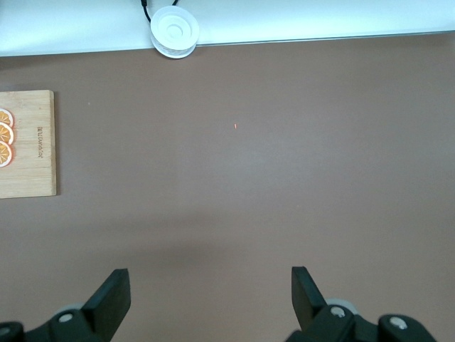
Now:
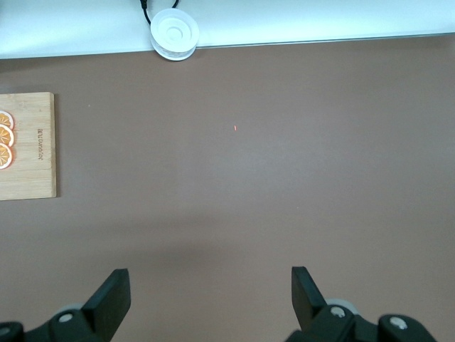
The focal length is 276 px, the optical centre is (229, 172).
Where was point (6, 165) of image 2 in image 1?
[6, 163]
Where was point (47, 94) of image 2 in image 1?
[47, 92]
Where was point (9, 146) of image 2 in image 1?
[9, 144]
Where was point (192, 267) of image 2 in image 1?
[192, 265]
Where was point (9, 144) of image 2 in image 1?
[9, 142]
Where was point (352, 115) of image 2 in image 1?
[353, 113]
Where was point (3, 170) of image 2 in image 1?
[3, 168]
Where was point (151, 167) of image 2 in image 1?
[151, 165]
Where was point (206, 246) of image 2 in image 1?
[206, 245]
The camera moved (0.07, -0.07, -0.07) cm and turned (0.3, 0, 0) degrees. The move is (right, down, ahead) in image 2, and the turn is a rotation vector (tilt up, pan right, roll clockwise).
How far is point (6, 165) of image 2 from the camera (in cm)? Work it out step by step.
Same point in image 1: (6, 163)
Lens distortion: small
With the camera's turn undone = (6, 163) rotated by (-0.3, 0, 0) degrees = (6, 164)
Parallax in y = 164 - 165 = -1 px, too small to triangulate
Depth by eye: about 59.6 cm
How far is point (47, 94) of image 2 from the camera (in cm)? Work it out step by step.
Same point in image 1: (47, 92)
Lens distortion: small
With the camera's turn undone = (47, 92) rotated by (-0.3, 0, 0) degrees = (47, 94)
Parallax in x = 47 - 47 = 0 px, too small to triangulate
Depth by eye: about 61.1 cm
